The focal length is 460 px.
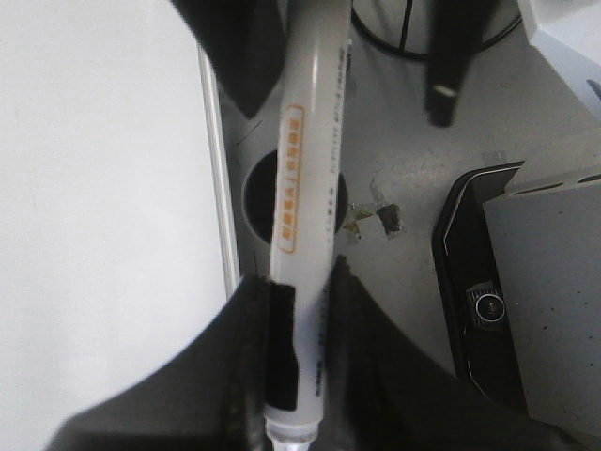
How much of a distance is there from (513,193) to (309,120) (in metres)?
0.783

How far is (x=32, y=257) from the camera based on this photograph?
30.6 cm

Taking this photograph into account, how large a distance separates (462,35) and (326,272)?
2.27 inches

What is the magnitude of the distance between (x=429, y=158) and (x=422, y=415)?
1034 millimetres

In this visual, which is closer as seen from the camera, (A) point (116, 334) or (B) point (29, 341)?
(B) point (29, 341)

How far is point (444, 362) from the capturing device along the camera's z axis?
970 mm

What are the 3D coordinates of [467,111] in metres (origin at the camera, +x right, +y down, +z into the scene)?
(0.376, -0.211, 1.048)

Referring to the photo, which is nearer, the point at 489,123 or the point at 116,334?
the point at 116,334

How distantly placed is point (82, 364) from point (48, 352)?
0.078 feet

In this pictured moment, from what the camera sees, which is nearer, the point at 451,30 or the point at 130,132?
the point at 451,30

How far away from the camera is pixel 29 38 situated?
33.8cm

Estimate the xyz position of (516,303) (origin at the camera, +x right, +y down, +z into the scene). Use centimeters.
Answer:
(35.0, 16.0, 75.4)

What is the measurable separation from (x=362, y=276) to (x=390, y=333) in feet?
3.161

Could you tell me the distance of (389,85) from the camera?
109.4 centimetres

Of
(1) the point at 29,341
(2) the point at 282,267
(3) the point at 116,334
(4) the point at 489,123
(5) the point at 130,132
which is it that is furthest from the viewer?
(4) the point at 489,123

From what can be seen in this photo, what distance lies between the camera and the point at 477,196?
887mm

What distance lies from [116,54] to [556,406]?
28.60 inches

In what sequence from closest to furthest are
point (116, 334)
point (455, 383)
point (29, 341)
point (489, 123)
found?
point (455, 383) < point (29, 341) < point (116, 334) < point (489, 123)

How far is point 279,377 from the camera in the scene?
105mm

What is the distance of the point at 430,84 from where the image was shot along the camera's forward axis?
167mm

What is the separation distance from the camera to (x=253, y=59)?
0.351 ft

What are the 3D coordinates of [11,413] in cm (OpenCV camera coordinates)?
(-17.4, 12.6, 27.8)

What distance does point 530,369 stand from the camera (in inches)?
29.02
